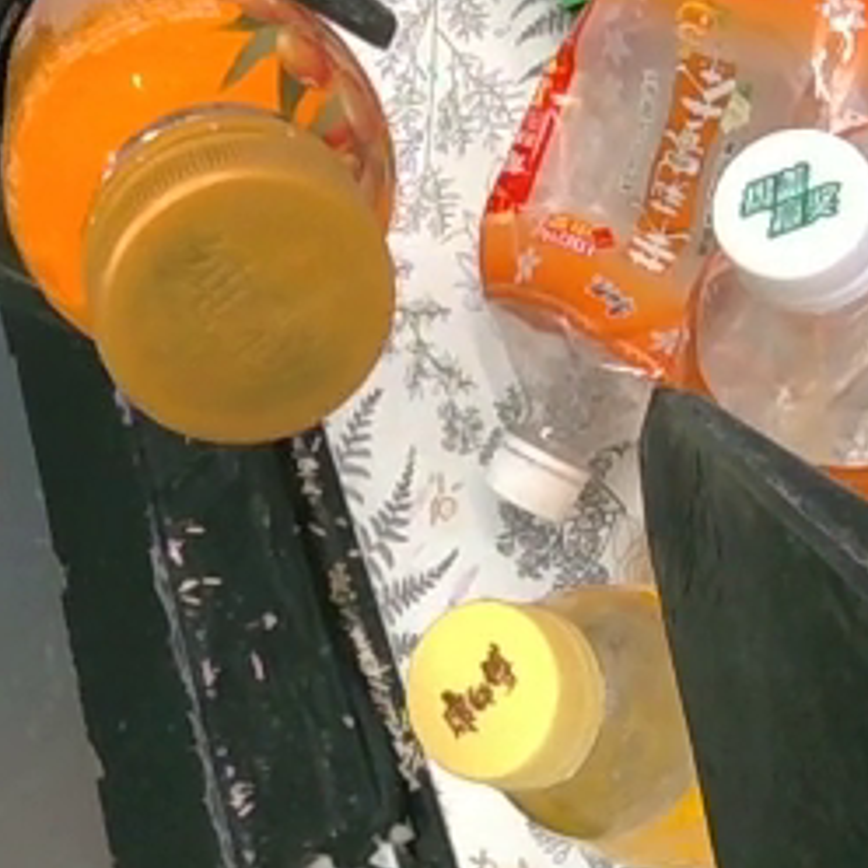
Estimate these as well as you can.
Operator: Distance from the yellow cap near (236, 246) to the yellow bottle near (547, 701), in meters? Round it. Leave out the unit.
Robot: 0.10
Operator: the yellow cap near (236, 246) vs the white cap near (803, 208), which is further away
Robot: white cap
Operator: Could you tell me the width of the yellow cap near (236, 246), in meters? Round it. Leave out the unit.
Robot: 0.04
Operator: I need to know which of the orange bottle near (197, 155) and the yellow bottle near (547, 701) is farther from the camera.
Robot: yellow bottle
